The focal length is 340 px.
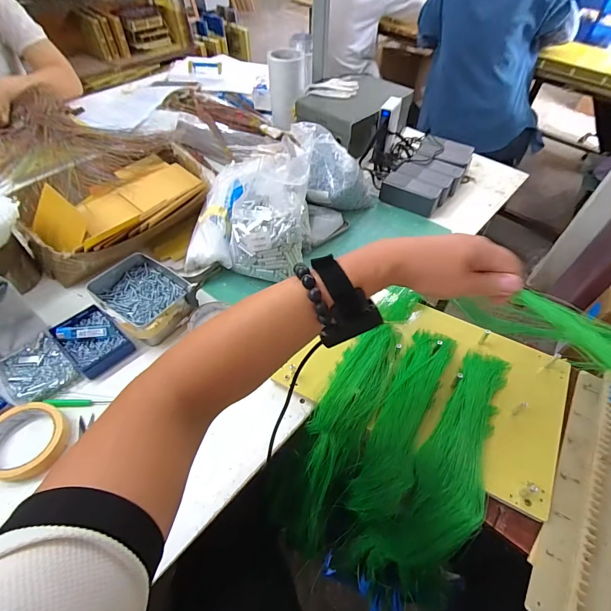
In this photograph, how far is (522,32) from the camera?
119.9 cm

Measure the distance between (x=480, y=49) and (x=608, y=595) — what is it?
153.0 cm

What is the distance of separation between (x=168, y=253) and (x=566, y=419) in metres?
0.747

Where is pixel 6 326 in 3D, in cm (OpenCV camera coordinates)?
(-48.1, 3.9, 57.6)

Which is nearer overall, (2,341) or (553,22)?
(2,341)

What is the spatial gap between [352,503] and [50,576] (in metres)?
0.409

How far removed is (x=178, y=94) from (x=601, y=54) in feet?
5.429

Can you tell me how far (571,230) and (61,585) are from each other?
1.601 metres

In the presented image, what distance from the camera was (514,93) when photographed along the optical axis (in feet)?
4.076

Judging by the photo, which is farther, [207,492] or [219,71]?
[219,71]

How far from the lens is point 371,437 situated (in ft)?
1.441

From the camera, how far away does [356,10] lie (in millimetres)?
1549

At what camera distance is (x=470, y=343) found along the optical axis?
523 millimetres

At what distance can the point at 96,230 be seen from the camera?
65.2 centimetres

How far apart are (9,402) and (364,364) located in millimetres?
515

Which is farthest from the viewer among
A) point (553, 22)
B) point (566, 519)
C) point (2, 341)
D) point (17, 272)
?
point (553, 22)

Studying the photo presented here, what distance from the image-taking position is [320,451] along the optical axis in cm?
47.0

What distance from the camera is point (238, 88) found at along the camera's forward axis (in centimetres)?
119.7

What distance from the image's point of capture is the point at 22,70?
1126mm

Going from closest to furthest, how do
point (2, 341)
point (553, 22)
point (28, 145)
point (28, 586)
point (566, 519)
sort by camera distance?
point (28, 586) < point (566, 519) < point (2, 341) < point (28, 145) < point (553, 22)

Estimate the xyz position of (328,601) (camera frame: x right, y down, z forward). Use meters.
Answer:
(0.061, 0.778, 0.831)

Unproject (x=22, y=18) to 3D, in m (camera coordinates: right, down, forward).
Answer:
(-0.778, -0.787, 1.054)

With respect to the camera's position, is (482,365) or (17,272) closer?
(482,365)
